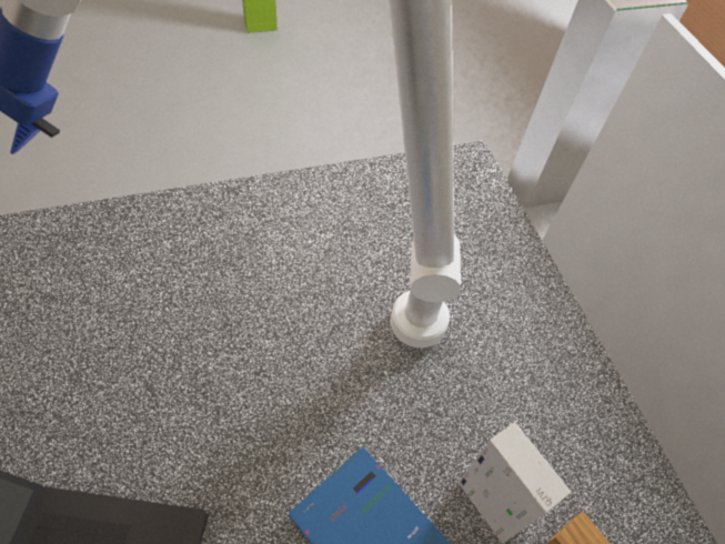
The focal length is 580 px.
How far back from the lens is the book @ (x=374, y=534)? Use centimetres. No need to be exact. Format: JSON
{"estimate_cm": 76}
Where along the depth axis is the box @ (x=512, y=483), counting from the camera? Use centimetres. No need to be exact. Format: JSON
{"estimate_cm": 67}
Nearer to camera: the surface at (x=360, y=504), or the surface at (x=663, y=370)? Format: JSON
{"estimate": "surface at (x=360, y=504)"}
I need to know which of the surface at (x=109, y=255) and the surface at (x=322, y=533) is farther from the camera. Format: JSON
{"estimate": "surface at (x=109, y=255)"}
Estimate depth: the surface at (x=59, y=494). Use centimetres. No need to be exact. Format: JSON
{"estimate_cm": 77}
please estimate depth for the surface at (x=179, y=490)
Use centimetres. No need to be exact. Format: JSON
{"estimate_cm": 79}
